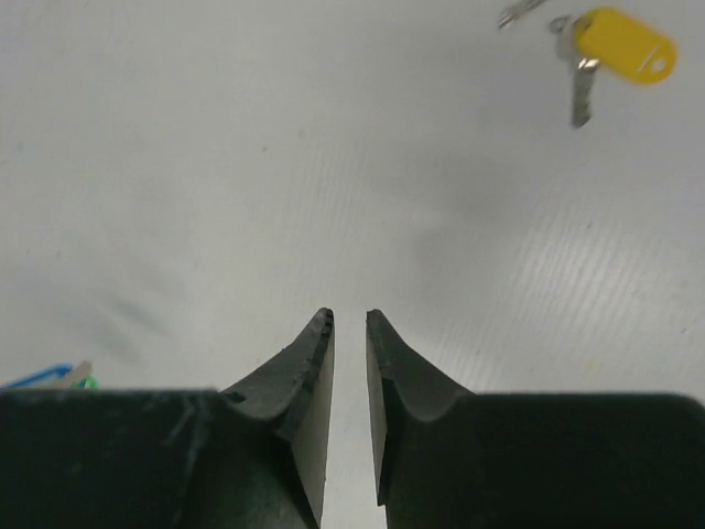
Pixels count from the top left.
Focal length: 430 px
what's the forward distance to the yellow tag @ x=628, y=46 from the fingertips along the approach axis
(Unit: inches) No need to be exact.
Roughly 5in.
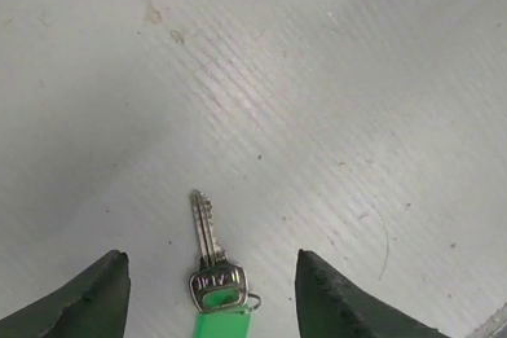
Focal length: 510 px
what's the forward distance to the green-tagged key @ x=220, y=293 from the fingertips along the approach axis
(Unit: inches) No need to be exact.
Roughly 1in.
